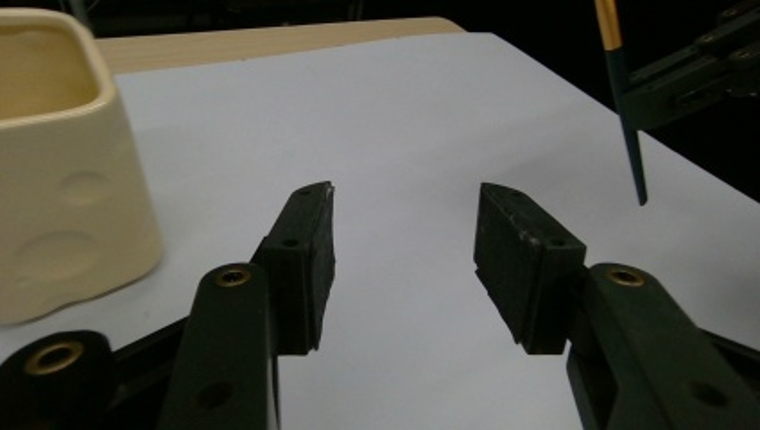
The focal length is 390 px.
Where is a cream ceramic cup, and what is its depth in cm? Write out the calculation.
Pixel: (79, 237)
Opposite edges: (80, 25), (80, 300)
Span in pixels = 300 - 25 = 275 px
True span ~ 12.5 cm
Depth = focal length * true span / span in pixels = 390 * 12.5 / 275 = 17.7 cm
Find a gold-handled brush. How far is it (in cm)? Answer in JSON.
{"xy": [615, 51], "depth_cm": 19.0}
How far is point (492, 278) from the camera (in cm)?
9.7
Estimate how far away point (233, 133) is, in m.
0.303
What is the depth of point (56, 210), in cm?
14.9
